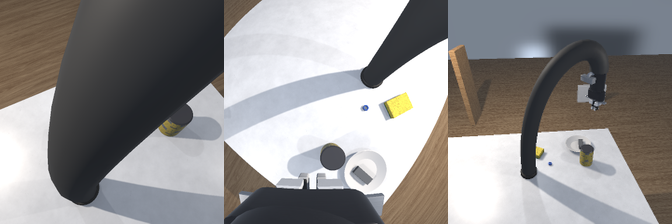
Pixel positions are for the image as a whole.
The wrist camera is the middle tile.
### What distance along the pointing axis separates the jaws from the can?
About 27.4 cm, forward only.

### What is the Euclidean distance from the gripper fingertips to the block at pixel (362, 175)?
Something like 40.3 cm.

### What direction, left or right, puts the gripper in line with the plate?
Right, that's it.

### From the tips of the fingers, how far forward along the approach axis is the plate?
That'd be 37.9 cm.

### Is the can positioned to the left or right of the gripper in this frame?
Right.

